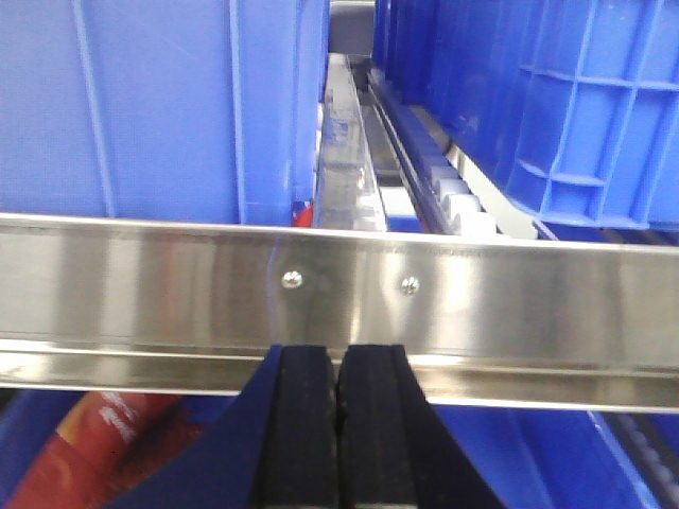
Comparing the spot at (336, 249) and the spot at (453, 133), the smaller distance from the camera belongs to the spot at (336, 249).
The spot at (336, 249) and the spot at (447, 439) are 17.1 cm apart.
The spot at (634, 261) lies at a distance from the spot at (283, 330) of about 17.3 cm.
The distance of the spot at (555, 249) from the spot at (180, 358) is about 19.7 cm.
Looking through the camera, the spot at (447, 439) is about 8.1 cm away.
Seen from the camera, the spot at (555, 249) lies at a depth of 24.9 cm.
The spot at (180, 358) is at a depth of 27.9 cm.
